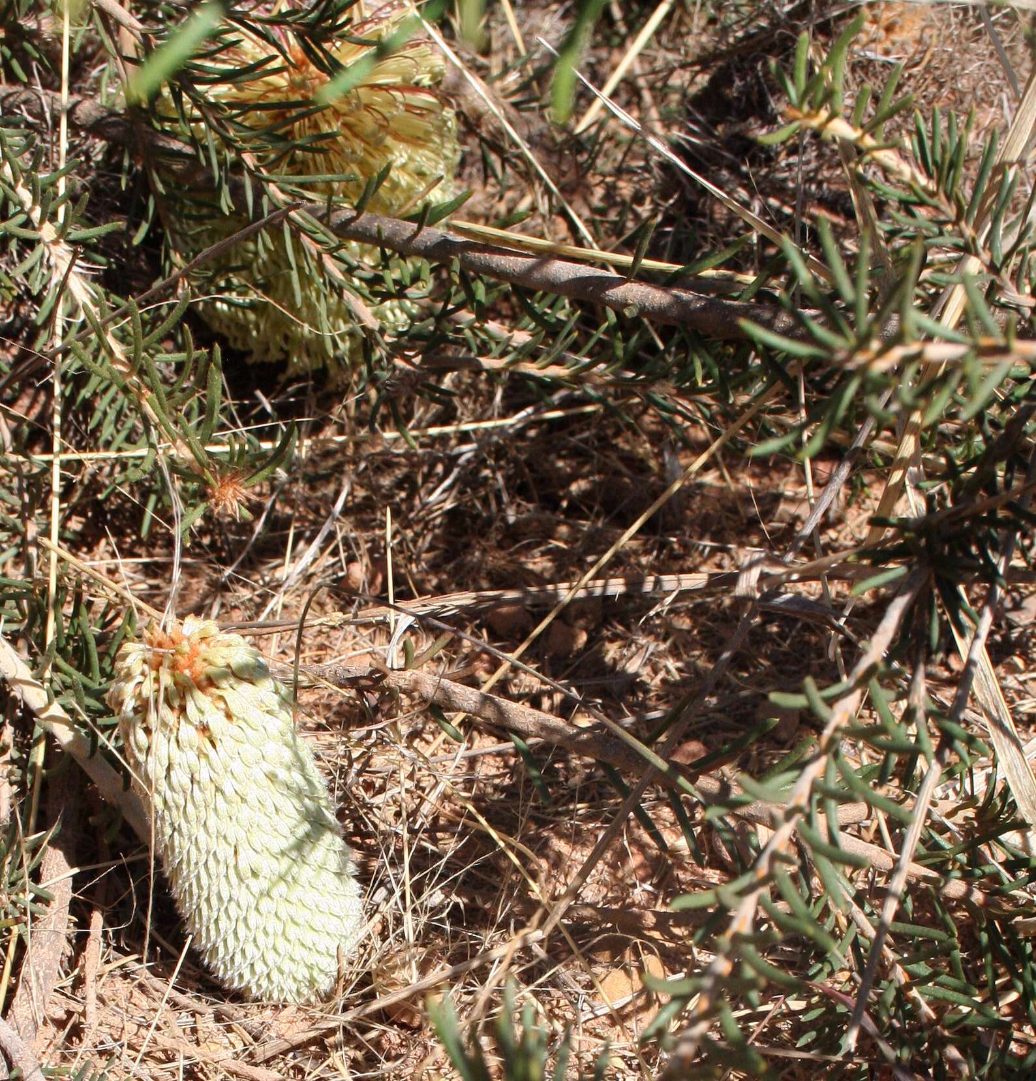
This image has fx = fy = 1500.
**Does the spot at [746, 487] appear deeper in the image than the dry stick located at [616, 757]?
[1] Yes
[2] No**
[1] Yes

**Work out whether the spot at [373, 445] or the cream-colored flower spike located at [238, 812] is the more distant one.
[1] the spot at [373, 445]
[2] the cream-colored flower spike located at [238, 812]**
[1] the spot at [373, 445]

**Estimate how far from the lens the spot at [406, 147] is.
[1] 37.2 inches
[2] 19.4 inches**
[2] 19.4 inches

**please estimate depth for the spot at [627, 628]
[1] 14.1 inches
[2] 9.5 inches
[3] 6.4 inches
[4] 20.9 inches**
[4] 20.9 inches

